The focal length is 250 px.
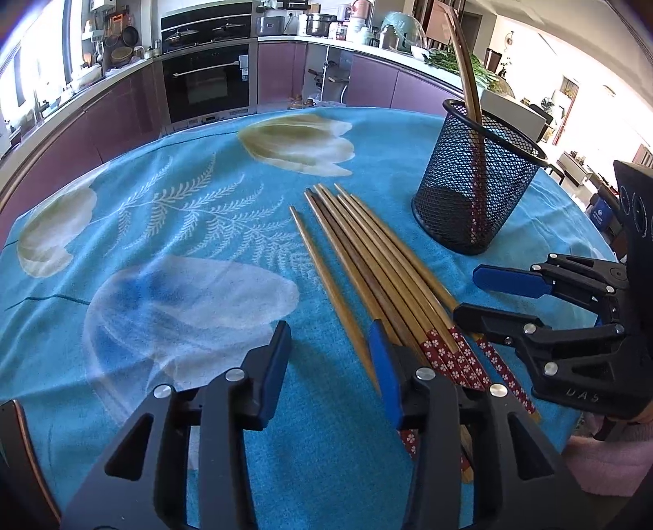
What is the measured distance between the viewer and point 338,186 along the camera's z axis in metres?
0.20

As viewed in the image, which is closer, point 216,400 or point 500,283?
point 216,400

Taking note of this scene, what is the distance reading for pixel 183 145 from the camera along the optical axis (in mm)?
203

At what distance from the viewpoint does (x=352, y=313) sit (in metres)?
0.14

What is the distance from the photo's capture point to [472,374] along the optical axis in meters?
0.11

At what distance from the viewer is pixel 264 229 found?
16.6 cm

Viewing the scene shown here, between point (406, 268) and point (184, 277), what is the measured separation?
0.14m

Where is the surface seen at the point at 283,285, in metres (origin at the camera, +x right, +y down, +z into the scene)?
(-0.026, 0.013, 0.143)

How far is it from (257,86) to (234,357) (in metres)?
2.36

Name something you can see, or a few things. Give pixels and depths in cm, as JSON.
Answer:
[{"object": "black built-in oven", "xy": [205, 82], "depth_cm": 150.1}]

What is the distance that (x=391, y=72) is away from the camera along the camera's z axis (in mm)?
811

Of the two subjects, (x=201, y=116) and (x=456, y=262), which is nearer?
(x=456, y=262)

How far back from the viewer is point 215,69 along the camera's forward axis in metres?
1.44

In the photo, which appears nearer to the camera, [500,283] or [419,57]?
[500,283]

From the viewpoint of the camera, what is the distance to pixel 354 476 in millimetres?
84

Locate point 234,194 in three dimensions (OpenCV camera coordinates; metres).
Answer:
(-0.075, -0.054, 0.184)

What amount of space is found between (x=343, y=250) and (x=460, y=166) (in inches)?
3.81

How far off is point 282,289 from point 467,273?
0.426 feet
